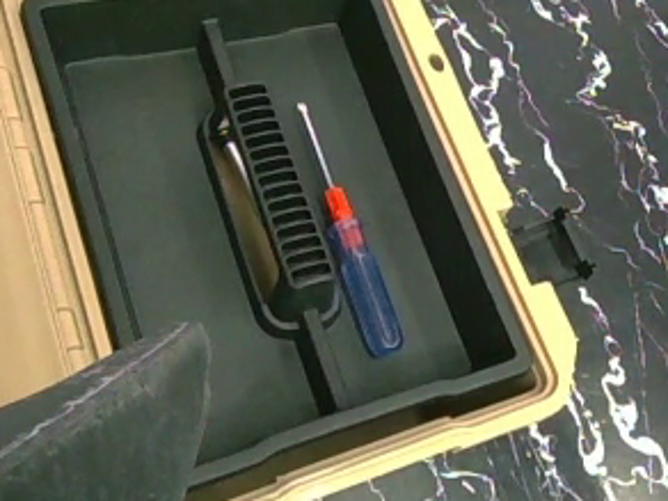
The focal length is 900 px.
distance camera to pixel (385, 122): 0.56 m
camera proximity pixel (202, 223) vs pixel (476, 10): pixel (202, 223)
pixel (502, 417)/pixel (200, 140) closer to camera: pixel (502, 417)
